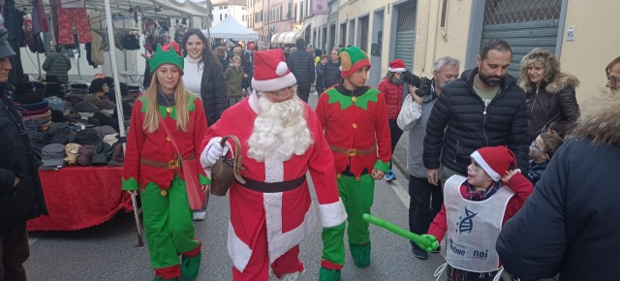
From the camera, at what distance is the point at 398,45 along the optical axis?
14.5 metres

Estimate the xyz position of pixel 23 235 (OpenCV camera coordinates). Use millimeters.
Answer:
(-1801, 600, 2787)

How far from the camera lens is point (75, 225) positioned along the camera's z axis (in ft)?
14.0

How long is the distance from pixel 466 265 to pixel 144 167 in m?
2.31

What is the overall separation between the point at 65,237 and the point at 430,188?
11.6ft

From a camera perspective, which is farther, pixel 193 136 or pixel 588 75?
pixel 588 75

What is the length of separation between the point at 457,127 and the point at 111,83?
6873 millimetres

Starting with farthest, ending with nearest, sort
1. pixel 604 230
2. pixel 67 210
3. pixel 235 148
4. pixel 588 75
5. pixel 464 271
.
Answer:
pixel 588 75 > pixel 67 210 > pixel 464 271 > pixel 235 148 > pixel 604 230

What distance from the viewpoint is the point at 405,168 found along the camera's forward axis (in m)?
6.92

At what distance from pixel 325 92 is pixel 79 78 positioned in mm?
12465

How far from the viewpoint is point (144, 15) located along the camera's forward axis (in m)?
10.8

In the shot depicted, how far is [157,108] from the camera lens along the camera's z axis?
3254mm

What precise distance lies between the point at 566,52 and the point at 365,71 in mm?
3334

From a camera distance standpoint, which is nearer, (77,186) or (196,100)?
(196,100)

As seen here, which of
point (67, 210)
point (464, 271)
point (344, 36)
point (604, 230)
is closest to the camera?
point (604, 230)

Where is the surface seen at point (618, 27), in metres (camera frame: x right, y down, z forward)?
(3.18, -1.16, 4.56)

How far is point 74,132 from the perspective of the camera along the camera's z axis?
506 cm

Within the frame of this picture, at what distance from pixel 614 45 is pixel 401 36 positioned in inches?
381

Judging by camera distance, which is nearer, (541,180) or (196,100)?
(541,180)

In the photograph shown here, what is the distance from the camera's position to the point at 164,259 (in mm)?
3295

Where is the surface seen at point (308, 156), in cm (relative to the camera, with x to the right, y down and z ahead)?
(-1, 9, 260)

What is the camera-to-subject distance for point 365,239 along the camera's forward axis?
369cm

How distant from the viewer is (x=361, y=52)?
355 centimetres
